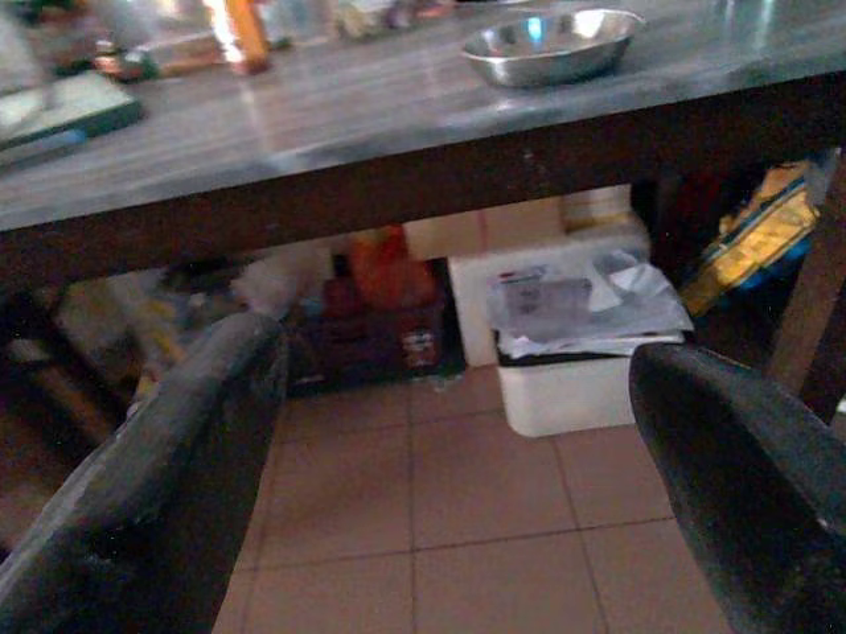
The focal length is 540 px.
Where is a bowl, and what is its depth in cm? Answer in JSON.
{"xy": [549, 27], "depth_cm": 49.9}
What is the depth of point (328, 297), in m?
1.11
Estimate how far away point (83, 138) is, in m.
0.57
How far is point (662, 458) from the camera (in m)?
0.09
